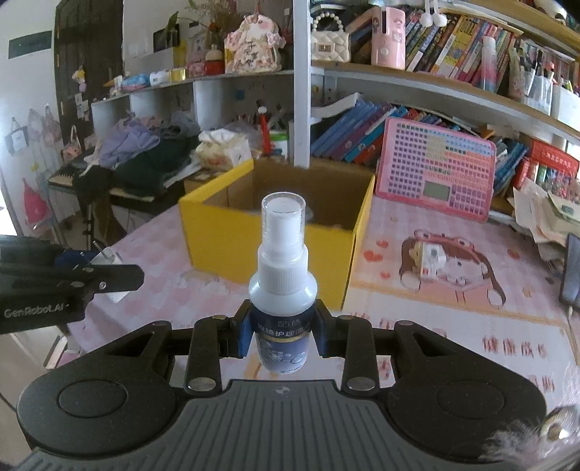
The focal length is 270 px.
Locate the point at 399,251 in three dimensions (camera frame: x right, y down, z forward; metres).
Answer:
(0.212, 0.018, 0.452)

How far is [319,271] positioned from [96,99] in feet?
6.340

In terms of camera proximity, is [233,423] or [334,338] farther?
[334,338]

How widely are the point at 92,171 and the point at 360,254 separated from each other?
0.806 meters

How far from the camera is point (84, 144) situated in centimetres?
162.9

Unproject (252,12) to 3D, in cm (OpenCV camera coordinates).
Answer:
(-9.9, -80.6, 69.6)

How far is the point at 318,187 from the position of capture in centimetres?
48.4

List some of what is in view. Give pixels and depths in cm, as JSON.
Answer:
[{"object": "white spray bottle", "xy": [282, 286], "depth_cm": 10.4}, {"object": "pink printed mat", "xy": [453, 319], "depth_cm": 31.2}]

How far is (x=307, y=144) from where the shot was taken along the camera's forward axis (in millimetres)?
694

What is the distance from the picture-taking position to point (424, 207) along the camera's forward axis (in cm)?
60.5

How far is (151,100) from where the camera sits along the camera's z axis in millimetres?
1031

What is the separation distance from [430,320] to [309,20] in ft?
2.328

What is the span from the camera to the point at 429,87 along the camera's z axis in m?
0.572

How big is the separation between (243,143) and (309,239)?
0.454m

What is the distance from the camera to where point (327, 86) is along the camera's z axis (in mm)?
822

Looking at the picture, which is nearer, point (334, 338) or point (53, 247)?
point (334, 338)

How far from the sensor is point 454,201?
0.574 metres

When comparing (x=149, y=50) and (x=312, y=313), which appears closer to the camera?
(x=312, y=313)
